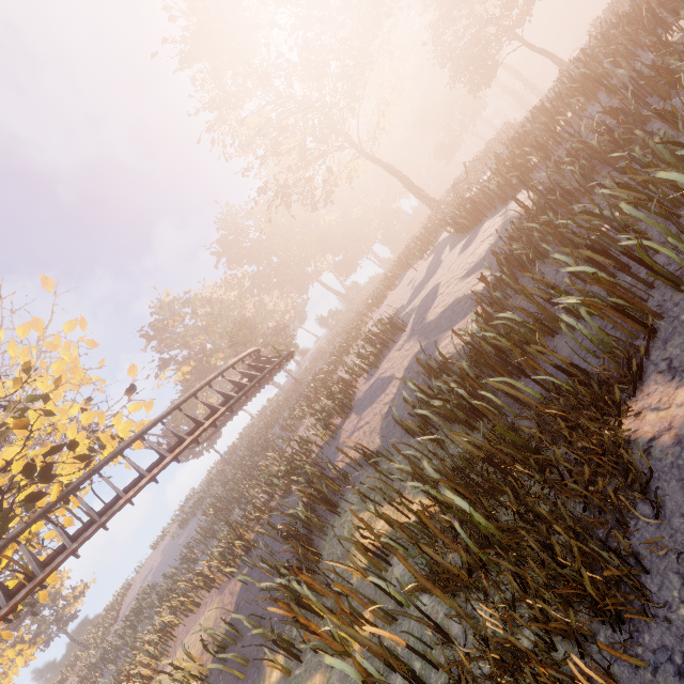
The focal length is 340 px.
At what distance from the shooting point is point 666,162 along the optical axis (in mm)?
6453

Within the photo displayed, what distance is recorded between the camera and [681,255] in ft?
15.6

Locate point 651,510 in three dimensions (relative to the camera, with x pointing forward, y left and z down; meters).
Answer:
(2.87, -2.59, 1.41)

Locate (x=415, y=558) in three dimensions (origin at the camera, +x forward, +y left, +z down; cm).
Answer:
(587, -126, 371)

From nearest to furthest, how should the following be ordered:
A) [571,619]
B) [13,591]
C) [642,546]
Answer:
1. [571,619]
2. [642,546]
3. [13,591]

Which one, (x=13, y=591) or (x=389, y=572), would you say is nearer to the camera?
(x=389, y=572)

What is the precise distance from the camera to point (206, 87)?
28094 millimetres

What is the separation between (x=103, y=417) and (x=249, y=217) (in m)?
57.9

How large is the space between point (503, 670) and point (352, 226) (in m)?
62.2

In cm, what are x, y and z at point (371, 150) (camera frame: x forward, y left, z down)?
(3122, -268, -1751)

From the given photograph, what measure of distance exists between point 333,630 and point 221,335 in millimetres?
47708

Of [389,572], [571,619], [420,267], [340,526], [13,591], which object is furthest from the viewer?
[420,267]

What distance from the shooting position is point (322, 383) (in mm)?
26453

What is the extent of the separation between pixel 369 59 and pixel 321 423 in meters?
27.6

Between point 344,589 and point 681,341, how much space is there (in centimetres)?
543

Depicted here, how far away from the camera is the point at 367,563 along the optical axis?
23.6 feet

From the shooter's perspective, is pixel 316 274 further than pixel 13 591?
Yes

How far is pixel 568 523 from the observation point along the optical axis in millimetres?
3449

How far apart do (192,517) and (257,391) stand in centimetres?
2793

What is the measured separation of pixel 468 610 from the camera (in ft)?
13.1

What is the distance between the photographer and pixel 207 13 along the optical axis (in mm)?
24203

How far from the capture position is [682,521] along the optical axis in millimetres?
2604

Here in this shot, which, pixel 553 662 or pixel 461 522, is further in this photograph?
pixel 461 522
